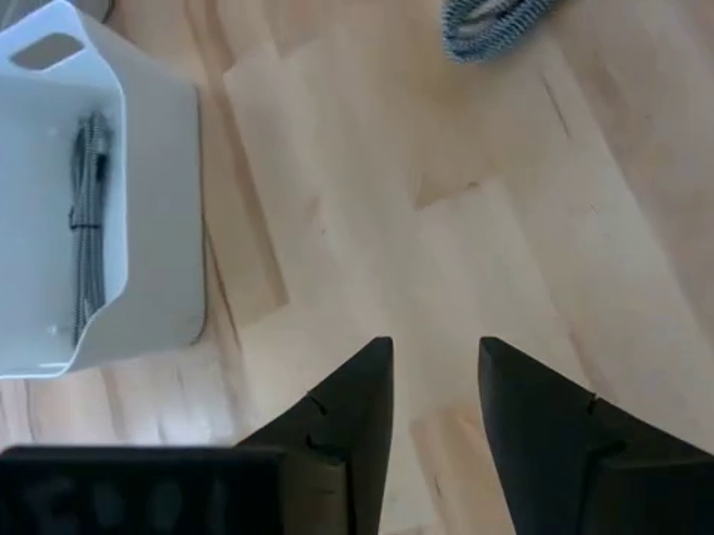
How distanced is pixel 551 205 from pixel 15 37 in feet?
1.02

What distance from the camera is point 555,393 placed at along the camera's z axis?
2.89 inches

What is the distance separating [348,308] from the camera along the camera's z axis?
0.25 metres

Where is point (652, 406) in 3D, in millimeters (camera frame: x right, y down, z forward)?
(115, 54, 179)

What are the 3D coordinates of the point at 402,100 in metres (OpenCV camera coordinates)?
(0.023, -0.085, 0.243)

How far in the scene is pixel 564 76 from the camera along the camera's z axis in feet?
0.67

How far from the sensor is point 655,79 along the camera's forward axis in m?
0.18

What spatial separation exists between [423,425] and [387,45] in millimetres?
193

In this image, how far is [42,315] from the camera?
34.2 cm

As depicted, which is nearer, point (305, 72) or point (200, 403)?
point (305, 72)

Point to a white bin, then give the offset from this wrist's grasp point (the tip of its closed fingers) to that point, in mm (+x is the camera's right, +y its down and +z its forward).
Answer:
(49, 210), offset (-232, -60, 242)

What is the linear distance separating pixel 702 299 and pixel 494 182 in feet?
0.31

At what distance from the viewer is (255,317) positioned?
0.28 meters

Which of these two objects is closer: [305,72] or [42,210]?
[305,72]

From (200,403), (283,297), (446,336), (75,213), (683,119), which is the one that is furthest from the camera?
(75,213)

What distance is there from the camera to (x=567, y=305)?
0.20m

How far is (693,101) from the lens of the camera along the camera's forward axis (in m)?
0.18

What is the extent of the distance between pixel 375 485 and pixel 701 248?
164mm
